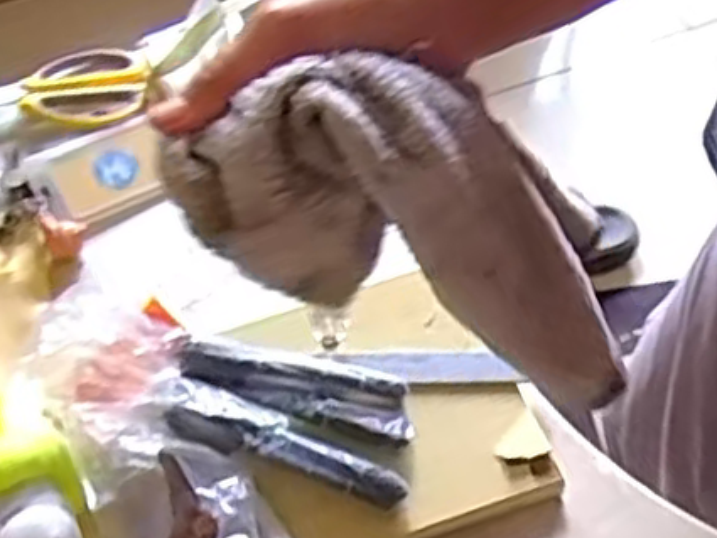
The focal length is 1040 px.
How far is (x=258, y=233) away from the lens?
362 mm

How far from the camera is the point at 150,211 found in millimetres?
761

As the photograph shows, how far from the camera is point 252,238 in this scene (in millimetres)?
364

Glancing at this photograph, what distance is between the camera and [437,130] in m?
0.361

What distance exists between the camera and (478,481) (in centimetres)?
63.0

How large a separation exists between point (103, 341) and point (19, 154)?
0.271 metres

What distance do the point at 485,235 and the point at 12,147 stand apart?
1.782 feet

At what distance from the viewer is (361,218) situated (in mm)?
370

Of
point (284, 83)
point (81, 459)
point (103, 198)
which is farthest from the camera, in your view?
point (103, 198)

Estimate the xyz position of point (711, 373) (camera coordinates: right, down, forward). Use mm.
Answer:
(230, 68, 696)

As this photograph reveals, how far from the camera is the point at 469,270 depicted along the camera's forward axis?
0.396 metres

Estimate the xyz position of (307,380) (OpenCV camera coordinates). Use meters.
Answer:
(-0.031, 0.067, 0.633)

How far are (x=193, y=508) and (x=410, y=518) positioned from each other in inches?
4.96

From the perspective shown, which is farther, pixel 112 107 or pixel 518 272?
pixel 112 107

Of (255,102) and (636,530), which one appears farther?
(636,530)

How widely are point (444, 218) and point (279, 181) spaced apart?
2.48 inches

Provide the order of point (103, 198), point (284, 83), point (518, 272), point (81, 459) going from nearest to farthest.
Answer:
point (284, 83), point (518, 272), point (81, 459), point (103, 198)

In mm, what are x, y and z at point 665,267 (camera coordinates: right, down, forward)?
(458, -3, 1582)

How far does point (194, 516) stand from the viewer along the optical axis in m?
0.579

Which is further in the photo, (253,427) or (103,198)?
(103,198)

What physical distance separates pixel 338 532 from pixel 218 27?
40.3cm

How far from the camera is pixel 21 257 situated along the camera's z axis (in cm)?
73.3

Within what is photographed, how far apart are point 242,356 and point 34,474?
140mm
